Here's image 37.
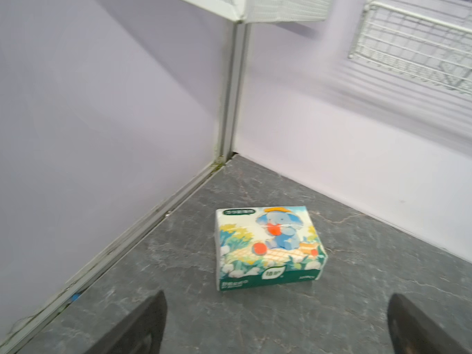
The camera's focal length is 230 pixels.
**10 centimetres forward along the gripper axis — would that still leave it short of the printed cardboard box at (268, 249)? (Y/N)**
Y.

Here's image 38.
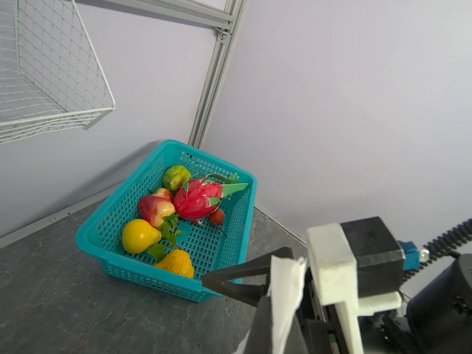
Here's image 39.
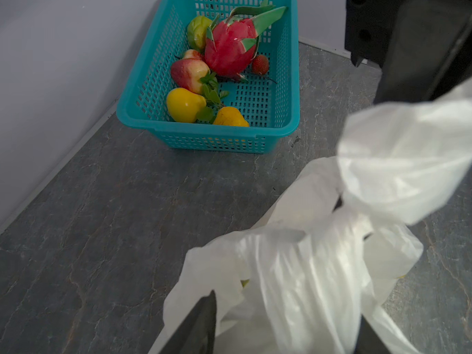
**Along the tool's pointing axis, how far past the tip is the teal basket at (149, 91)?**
For the fingertips to be even with the teal basket at (149, 91), the arm must advance 34.8 centimetres.

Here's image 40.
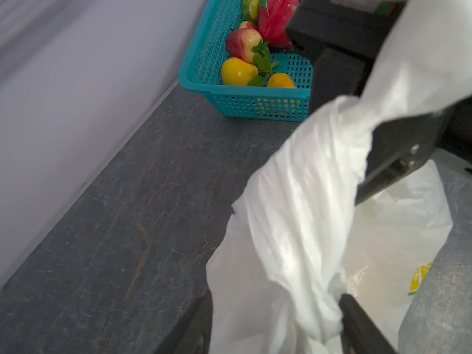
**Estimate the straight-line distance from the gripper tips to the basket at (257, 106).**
Straight-line range from the fingertips to the basket at (257, 106): 33.7 centimetres.

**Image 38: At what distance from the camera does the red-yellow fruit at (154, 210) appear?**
Relative to the camera, the red-yellow fruit at (154, 210) sits at a depth of 47.6 centimetres.

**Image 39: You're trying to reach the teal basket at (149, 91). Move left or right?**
To grasp the teal basket at (149, 91), the jaws have to slide left.

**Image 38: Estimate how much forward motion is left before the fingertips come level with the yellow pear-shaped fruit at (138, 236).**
The approach depth from the fingertips to the yellow pear-shaped fruit at (138, 236) is about 28.8 centimetres.

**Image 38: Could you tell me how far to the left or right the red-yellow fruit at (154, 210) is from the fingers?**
The sideways correction needed to align the end effector with the red-yellow fruit at (154, 210) is 23.0 centimetres to the left.

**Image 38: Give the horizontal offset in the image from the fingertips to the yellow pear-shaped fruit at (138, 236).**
The left/right displacement of the yellow pear-shaped fruit at (138, 236) relative to the tool tip is 24.2 centimetres to the left.

